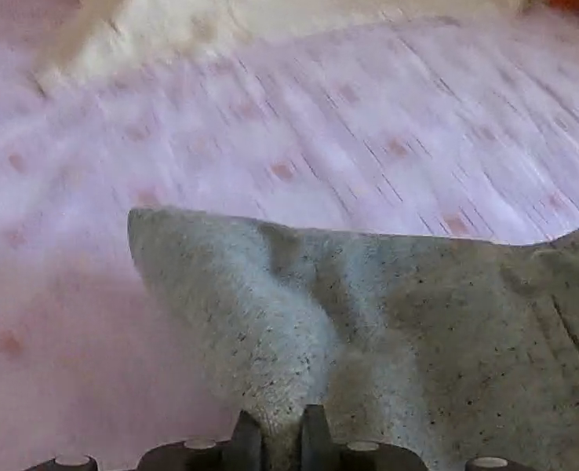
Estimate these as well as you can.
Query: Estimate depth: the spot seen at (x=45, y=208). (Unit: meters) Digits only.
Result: 0.283
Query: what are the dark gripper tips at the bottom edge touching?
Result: the bunched fabric
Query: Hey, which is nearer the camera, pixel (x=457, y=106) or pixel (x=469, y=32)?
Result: pixel (x=457, y=106)
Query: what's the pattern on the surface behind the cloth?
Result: small scattered reddish spots
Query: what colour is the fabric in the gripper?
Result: grey
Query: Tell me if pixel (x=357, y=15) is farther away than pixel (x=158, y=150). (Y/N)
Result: Y.
